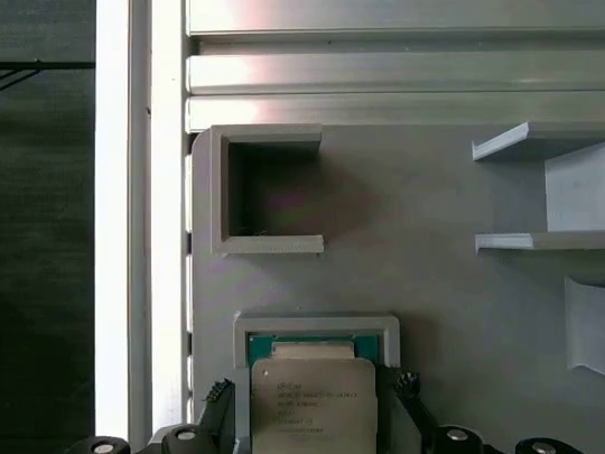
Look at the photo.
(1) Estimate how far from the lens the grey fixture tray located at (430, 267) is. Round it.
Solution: Its depth is about 17 centimetres.
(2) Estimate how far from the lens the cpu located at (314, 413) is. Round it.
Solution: Its depth is about 15 centimetres.
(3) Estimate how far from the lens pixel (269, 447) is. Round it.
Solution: Its depth is about 15 centimetres.
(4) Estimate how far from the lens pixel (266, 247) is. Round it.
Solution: Its depth is about 13 centimetres.
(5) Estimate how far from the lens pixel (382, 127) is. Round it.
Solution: Its depth is about 17 centimetres.
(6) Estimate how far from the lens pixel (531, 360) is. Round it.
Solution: Its depth is about 17 centimetres.
